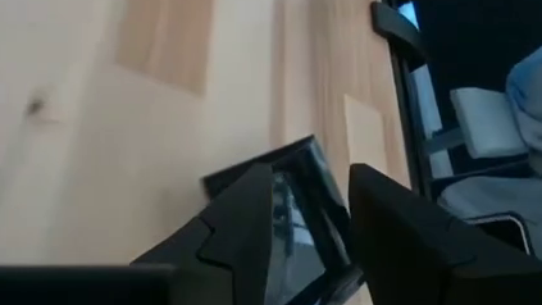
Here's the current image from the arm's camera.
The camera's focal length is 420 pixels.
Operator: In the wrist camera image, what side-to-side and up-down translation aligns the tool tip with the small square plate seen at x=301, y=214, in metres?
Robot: Left: 0.000 m and down: 0.034 m
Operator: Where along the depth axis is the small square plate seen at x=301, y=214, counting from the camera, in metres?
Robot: Around 0.156 m
